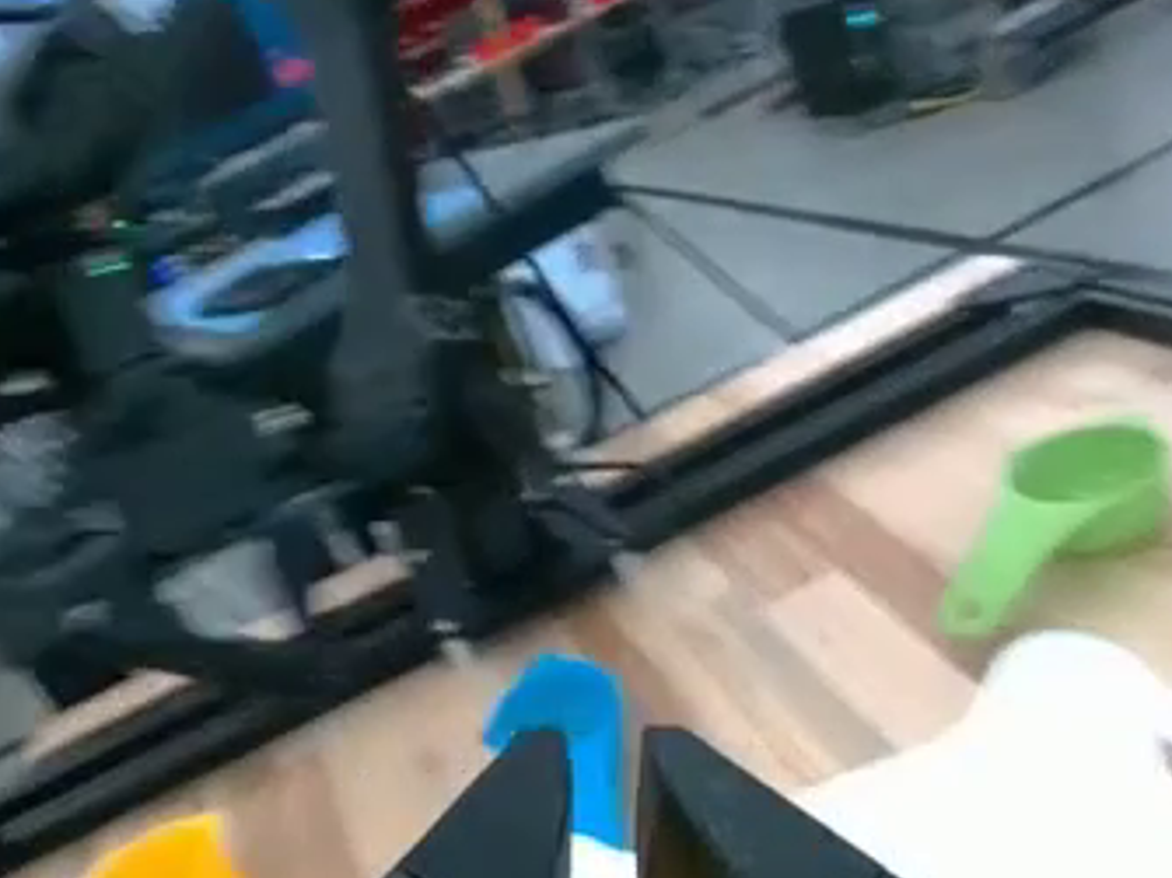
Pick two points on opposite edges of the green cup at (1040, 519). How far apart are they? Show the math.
True size: about 11.0 cm
Edges: (952, 574), (1164, 444)
Apparent size = sqrt((1164 - 952)^2 + (574 - 444)^2) = 249 px
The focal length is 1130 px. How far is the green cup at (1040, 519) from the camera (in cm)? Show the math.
Distance from the camera = focal length * true size / apparent size = 1130 * 11.0 / 249 = 49.9 cm
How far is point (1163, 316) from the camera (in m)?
0.613
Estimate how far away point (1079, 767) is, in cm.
34.1
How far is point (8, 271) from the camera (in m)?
0.408
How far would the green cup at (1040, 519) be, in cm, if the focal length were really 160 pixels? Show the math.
Distance from the camera = focal length * true size / apparent size = 160 * 11.0 / 249 = 7.1 cm
